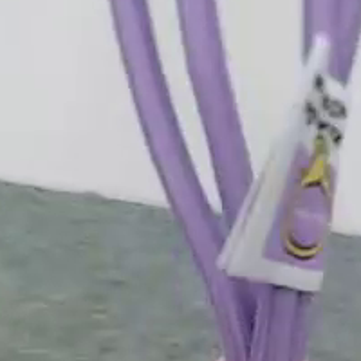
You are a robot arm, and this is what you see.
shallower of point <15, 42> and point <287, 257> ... point <287, 257>
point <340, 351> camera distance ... 0.517 meters
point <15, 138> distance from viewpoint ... 0.597 meters
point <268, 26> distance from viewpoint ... 0.559 meters
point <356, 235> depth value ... 0.633 meters
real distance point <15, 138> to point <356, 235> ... 0.263 meters
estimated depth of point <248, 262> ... 0.098 meters
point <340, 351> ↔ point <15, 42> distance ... 0.290 meters
